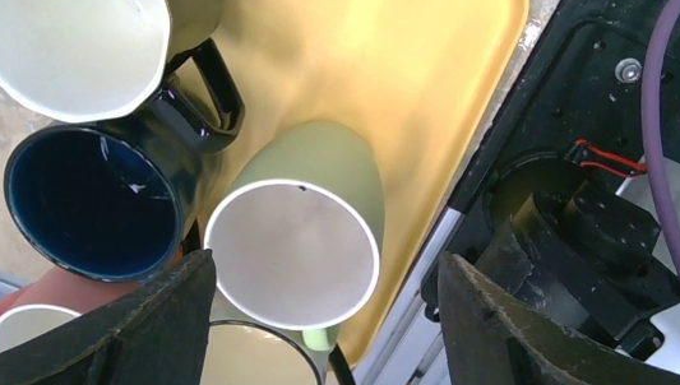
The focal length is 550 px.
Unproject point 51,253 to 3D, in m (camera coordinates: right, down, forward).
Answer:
(-0.148, 0.031, 0.285)

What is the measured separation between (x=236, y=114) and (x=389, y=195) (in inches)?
4.76

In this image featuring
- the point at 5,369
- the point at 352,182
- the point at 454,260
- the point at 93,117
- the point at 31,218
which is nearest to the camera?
the point at 5,369

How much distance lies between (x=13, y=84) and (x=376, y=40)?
0.575 feet

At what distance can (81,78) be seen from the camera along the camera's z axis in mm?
217

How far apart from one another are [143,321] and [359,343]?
312 mm

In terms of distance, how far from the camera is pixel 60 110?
21.7cm

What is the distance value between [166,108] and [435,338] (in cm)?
25.6

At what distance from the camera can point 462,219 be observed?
0.338 metres

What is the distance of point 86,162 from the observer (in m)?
0.319

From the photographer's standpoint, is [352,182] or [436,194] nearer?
[352,182]

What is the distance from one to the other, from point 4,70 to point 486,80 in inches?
8.91

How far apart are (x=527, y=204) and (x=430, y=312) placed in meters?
0.174

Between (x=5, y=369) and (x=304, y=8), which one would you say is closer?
(x=5, y=369)

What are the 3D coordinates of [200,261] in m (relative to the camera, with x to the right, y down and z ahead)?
(-0.034, 0.017, 0.135)

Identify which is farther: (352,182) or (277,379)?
(277,379)

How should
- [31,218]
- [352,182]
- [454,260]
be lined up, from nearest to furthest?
[454,260] → [352,182] → [31,218]

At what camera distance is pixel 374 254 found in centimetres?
24.2

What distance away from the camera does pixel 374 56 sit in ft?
0.996

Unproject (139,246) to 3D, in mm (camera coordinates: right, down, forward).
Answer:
(-109, 29, 302)

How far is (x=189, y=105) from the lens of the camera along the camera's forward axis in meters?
0.228

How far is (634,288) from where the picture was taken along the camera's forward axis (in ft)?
0.616

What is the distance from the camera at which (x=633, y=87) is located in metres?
0.288
